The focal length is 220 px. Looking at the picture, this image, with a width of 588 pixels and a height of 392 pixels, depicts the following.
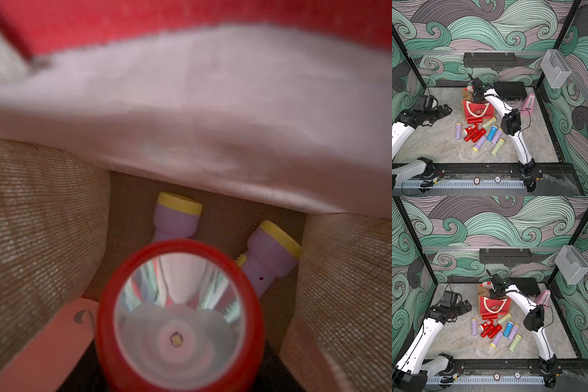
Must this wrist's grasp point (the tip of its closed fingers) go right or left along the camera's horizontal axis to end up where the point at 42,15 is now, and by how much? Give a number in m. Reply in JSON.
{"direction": "left", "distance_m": 0.018}

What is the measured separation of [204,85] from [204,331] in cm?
6.4

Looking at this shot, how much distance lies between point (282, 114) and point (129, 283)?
0.062 meters

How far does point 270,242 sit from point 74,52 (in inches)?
7.74

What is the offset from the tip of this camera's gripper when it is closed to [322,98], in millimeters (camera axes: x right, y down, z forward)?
(33, -67, -50)

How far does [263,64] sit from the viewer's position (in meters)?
0.041

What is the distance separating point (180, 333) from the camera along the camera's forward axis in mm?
68

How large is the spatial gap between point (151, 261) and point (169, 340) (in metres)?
0.023

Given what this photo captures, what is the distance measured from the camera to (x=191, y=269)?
0.076m

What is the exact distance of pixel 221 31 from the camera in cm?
3.7

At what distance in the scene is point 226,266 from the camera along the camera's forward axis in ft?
0.250

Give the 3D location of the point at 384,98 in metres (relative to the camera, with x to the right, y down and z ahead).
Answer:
(0.035, -0.017, 0.044)

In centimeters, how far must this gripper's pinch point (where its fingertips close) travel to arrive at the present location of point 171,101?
8.4

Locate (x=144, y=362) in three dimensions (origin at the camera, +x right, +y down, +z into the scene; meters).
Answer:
(-0.015, 0.043, 0.060)

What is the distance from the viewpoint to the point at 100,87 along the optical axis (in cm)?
4.6

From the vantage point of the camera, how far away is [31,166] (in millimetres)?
96

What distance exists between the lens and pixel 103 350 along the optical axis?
2.34 inches

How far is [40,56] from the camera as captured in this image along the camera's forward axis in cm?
4.1

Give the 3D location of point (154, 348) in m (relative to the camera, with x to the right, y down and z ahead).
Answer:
(-0.012, 0.042, 0.064)

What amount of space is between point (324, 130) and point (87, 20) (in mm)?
51

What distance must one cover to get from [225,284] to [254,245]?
142 millimetres
